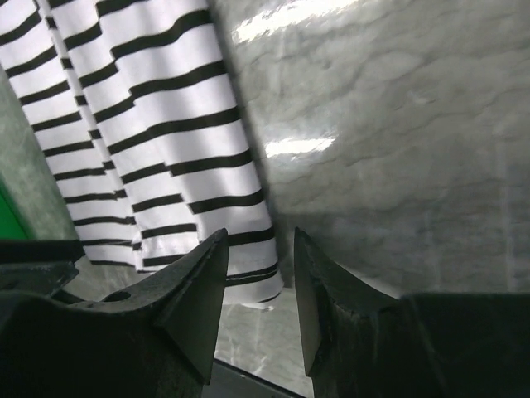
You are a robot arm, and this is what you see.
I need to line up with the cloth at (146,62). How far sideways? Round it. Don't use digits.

five centimetres to the left

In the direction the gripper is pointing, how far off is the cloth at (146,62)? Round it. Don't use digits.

five centimetres

